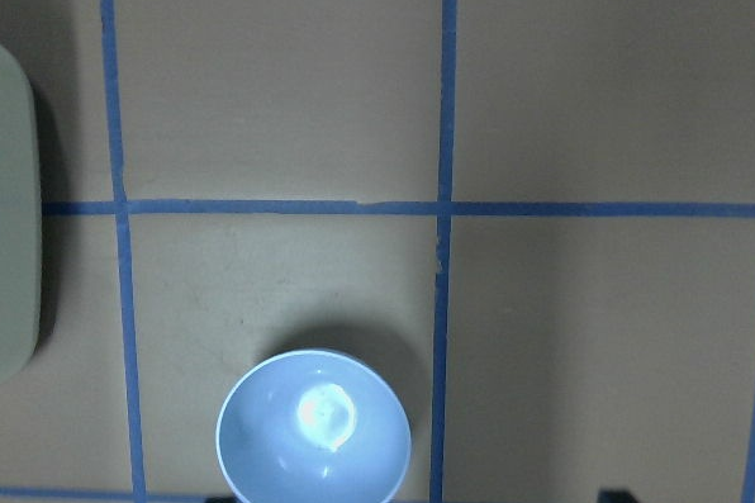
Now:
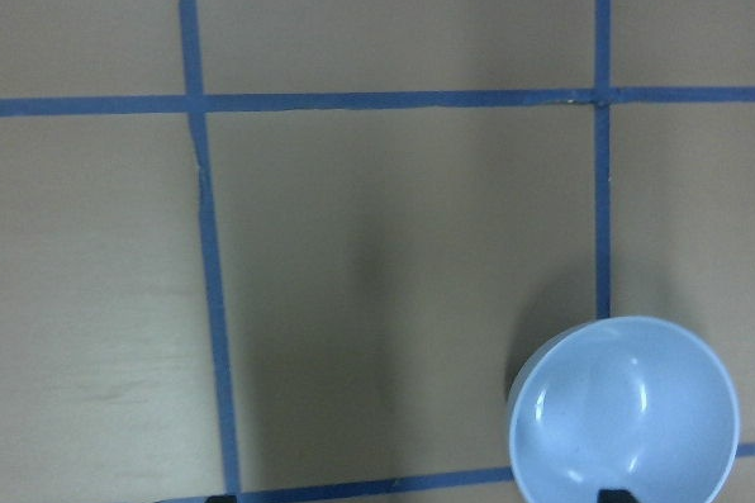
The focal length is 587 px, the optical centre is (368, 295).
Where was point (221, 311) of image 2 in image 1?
[452, 32]
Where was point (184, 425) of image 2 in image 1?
[411, 135]
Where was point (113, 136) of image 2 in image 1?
out of view
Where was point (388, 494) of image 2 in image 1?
[581, 217]
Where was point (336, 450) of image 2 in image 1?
[539, 171]
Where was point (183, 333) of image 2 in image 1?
[418, 51]
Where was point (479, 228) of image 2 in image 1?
out of view
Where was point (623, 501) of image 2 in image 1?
on the gripper
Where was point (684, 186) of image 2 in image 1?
out of view
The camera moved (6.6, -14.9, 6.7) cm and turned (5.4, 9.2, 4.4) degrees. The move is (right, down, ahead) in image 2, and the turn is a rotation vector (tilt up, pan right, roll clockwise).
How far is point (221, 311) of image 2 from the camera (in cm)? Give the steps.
Match in image 1: (452, 32)
Lens distortion: small
Corrected for the turn = (452, 32) rotated by (-5.4, -9.2, -4.4) degrees = (338, 96)
Shift in y = 96 - 311 = -215 px
Pixels from centre = 96 - 295 = -199 px
Depth = (focal length · move down - pixels from centre · move ahead) / shift = (587 · (-14.9) - (-199) · 6.7) / (-215) = (-8746.3 - (-1333.3)) / (-215) = -7413 / (-215) = 34.5 cm
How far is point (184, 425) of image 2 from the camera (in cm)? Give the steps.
Match in image 1: (411, 135)
Lens distortion: small
Corrected for the turn = (411, 135) rotated by (-5.4, -9.2, -4.4) degrees = (307, 194)
Shift in y = 194 - 425 = -231 px
Pixels from centre = 194 - 295 = -101 px
Depth = (focal length · move down - pixels from centre · move ahead) / shift = (587 · (-14.9) - (-101) · 6.7) / (-231) = (-8746.3 - (-676.7)) / (-231) = -8069.6 / (-231) = 34.9 cm
